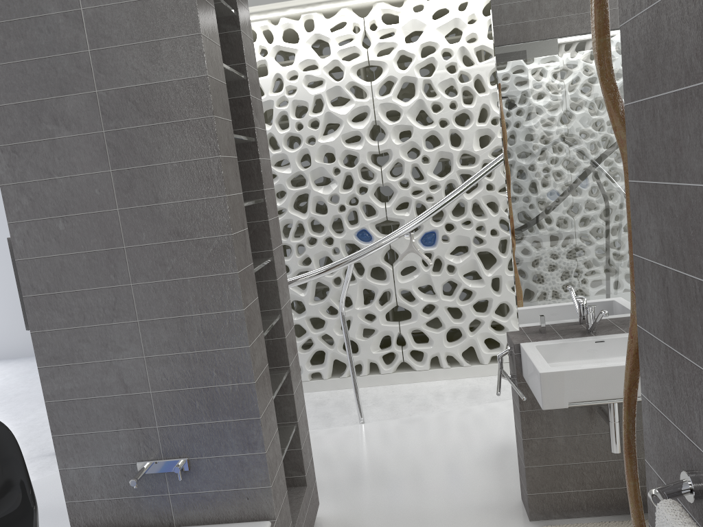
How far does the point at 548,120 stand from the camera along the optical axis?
2633 millimetres

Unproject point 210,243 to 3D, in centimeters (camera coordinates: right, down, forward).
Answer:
(-49, -7, 210)

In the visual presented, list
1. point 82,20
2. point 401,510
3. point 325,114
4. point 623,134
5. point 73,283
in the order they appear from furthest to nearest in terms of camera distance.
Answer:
point 325,114, point 401,510, point 73,283, point 82,20, point 623,134

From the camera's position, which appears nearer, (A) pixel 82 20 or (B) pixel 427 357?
(A) pixel 82 20

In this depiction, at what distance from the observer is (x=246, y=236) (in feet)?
7.42

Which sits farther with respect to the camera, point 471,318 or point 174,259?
point 471,318

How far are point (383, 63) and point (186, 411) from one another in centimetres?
348

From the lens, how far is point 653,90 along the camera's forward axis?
37.2 inches

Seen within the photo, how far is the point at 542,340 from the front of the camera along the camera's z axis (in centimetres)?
267

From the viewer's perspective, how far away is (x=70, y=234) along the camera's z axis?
2136 mm

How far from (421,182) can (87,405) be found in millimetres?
3338

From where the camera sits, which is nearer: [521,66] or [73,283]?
[73,283]

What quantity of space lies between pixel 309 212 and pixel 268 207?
7.77 feet

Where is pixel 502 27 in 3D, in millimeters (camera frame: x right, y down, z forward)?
(641, -1004, 2591)

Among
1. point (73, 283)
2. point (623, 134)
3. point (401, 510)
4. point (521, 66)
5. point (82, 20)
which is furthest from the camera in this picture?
point (401, 510)

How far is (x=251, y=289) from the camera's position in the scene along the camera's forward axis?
2.25 meters

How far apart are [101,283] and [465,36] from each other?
3621mm

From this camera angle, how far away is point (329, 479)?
11.2 ft

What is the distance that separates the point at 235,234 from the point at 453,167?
3.11 meters

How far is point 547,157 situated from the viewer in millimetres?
2658

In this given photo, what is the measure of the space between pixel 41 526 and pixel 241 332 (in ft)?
6.90

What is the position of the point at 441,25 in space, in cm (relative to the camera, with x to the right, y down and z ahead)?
(70, -186, 473)

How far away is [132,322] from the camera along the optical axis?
85.4 inches
